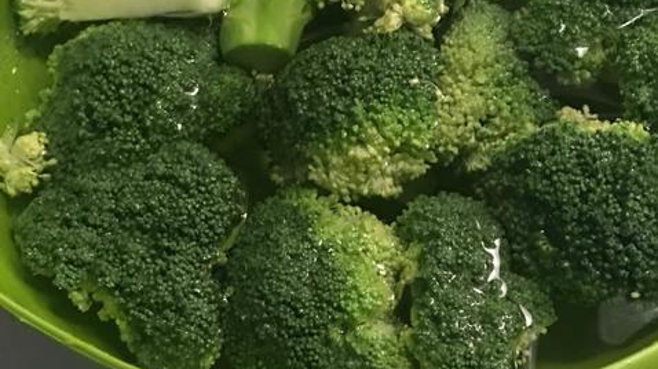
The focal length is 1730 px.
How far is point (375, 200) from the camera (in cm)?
43.4
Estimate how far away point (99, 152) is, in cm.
42.3
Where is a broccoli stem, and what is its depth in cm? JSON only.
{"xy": [266, 25], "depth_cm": 43.5}
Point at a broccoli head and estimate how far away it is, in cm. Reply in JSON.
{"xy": [142, 249], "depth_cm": 41.4}
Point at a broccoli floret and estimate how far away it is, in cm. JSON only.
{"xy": [605, 211], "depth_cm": 40.8}
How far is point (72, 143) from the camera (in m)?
0.426
